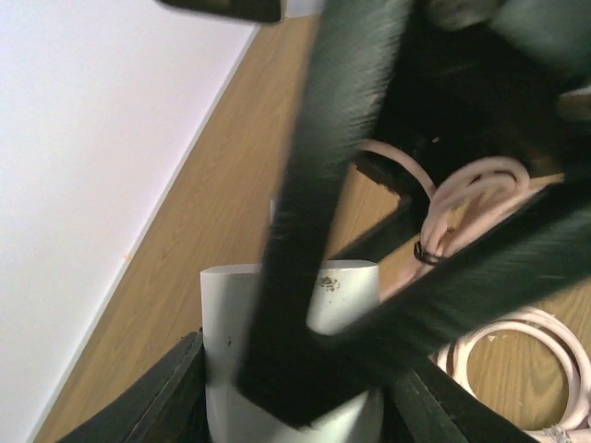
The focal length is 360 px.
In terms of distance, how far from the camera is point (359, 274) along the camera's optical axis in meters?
0.081

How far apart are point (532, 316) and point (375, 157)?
248 millimetres

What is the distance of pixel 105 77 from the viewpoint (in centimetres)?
47.4

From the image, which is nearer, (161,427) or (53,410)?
(161,427)

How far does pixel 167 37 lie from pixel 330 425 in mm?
600

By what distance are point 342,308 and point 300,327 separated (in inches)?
1.09

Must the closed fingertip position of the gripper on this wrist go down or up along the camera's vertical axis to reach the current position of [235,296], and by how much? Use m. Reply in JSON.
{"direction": "up", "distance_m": 0.019}

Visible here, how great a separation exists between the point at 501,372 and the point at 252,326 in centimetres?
30.6

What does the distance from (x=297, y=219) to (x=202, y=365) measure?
5.3cm

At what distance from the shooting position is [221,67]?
64.1 centimetres

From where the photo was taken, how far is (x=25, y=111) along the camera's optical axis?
405 mm

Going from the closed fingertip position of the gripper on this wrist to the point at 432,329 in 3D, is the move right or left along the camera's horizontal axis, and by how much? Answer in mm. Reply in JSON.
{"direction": "right", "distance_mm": 19}

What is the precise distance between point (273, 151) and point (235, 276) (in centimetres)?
44.0

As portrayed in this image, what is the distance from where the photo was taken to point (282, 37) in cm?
62.4

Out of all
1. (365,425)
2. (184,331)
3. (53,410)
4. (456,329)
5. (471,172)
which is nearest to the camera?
(456,329)

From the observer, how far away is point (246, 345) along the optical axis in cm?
5.4

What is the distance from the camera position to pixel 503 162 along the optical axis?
0.098 metres

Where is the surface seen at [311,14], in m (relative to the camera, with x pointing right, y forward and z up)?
(0.030, 0.620, 0.364)

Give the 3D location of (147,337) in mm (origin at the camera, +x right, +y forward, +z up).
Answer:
(-184, 452, -141)

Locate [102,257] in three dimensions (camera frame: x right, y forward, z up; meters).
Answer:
(-0.278, 0.522, -0.047)

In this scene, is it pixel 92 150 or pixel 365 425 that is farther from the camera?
pixel 92 150

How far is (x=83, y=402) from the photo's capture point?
0.449 m

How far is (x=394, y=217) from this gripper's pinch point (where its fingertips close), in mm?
60

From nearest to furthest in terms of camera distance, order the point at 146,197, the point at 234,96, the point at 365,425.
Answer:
the point at 365,425, the point at 146,197, the point at 234,96

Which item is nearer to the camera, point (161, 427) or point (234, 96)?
point (161, 427)

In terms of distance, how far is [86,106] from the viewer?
0.461m

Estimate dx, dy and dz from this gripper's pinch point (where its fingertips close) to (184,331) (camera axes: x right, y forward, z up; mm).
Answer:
(-132, 337, -93)
